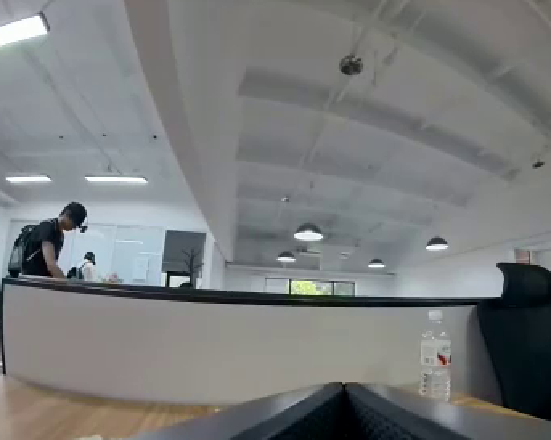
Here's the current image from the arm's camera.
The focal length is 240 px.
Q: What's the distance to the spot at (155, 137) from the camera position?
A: approximately 378.9 centimeters
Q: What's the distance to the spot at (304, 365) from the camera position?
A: approximately 51.2 centimeters
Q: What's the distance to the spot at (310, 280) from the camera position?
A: approximately 558.9 centimeters
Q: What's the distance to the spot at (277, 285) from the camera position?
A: approximately 558.5 centimeters
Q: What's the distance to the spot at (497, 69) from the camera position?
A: approximately 190.8 centimeters
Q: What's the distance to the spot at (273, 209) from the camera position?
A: approximately 566.5 centimeters
